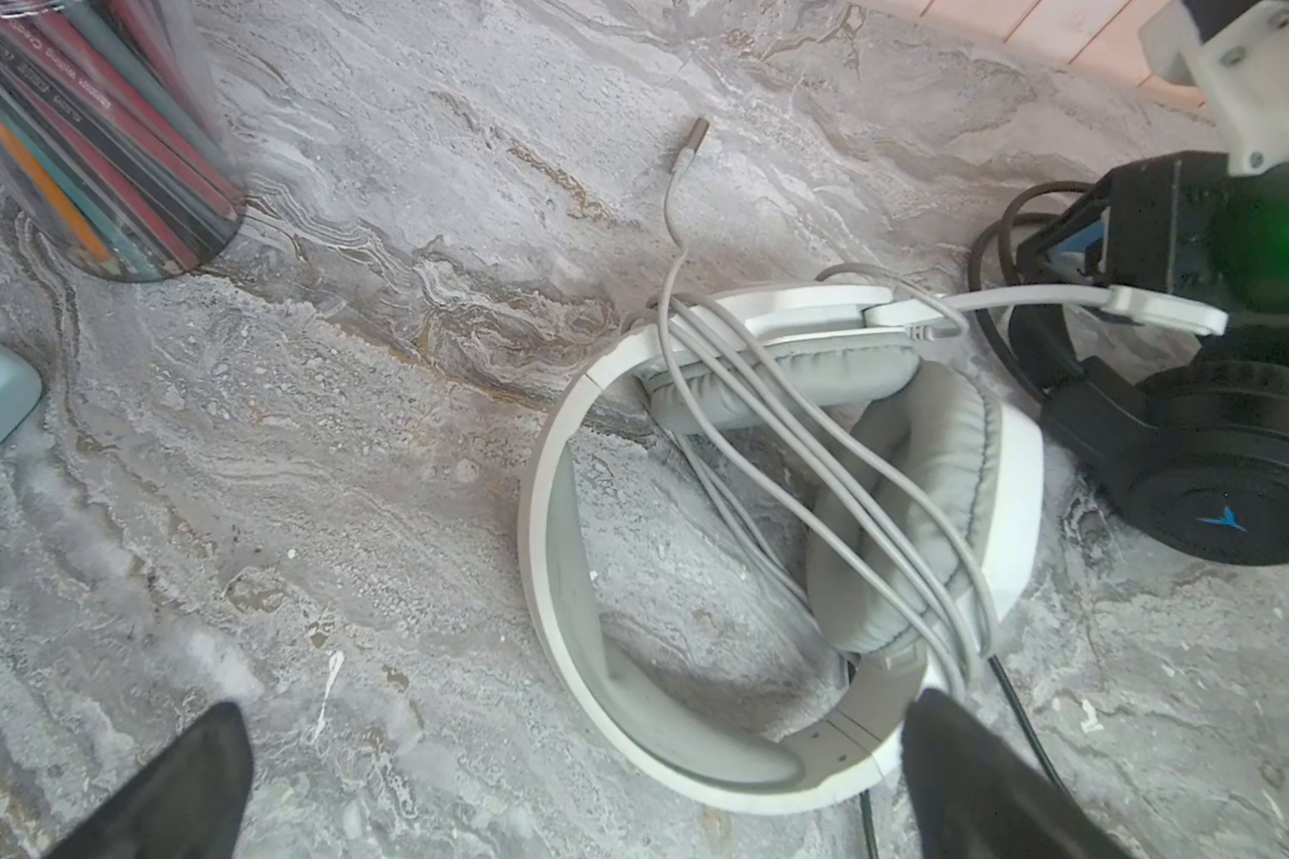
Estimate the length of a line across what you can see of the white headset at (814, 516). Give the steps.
Real size ≈ 19.9 cm
Edge pixels: (678, 791), (925, 293)
Apparent size = √((925 - 678)² + (791 - 293)²) = 556 px
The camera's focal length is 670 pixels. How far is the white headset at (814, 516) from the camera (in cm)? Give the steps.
Depth = focal length · real size / apparent size = 670 · 19.9 / 556 = 24.0 cm
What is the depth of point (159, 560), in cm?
25.9
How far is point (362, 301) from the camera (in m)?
0.319
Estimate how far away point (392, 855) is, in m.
0.241
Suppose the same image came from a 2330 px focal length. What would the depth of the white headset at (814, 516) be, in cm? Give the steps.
Depth = focal length · real size / apparent size = 2330 · 19.9 / 556 = 83.4 cm
